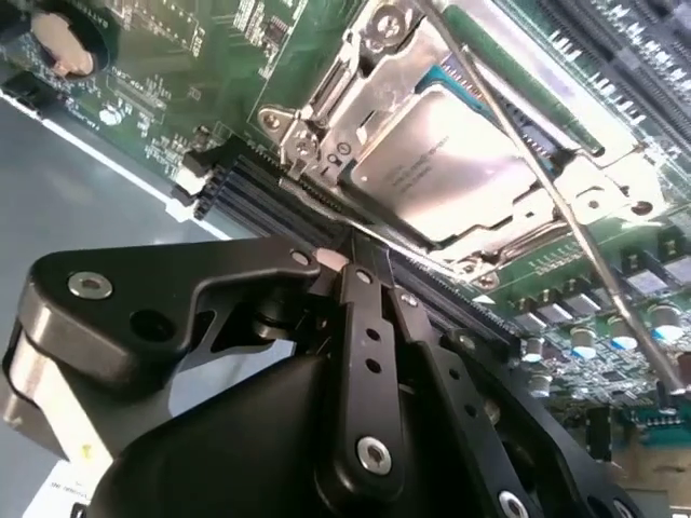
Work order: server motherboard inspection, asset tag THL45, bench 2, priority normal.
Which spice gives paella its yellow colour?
saffron
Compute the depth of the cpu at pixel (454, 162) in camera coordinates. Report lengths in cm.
11.5cm
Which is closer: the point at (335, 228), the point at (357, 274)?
the point at (357, 274)
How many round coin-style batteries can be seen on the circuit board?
There is one coin-style battery.
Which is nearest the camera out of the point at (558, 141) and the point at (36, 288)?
the point at (36, 288)
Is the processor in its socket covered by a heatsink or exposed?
exposed
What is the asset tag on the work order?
THL45
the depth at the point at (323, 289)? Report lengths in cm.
11.6cm
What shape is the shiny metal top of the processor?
roughly rectangular
